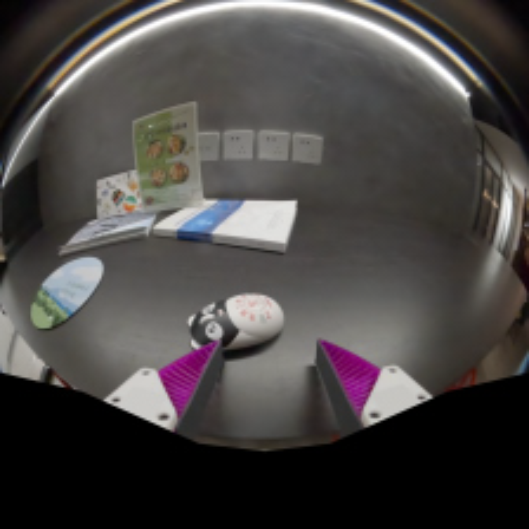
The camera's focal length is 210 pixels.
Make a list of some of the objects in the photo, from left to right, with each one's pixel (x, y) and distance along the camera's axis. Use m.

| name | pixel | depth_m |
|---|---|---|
| white patterned card | [116, 194] | 0.541 |
| stacked booklet | [131, 225] | 0.460 |
| green menu sign | [166, 142] | 0.450 |
| white wall socket | [209, 142] | 0.522 |
| white wall socket | [237, 145] | 0.531 |
| panda computer mouse | [246, 319] | 0.186 |
| white book | [260, 225] | 0.425 |
| white wall socket | [272, 145] | 0.533 |
| white wall socket | [305, 147] | 0.536 |

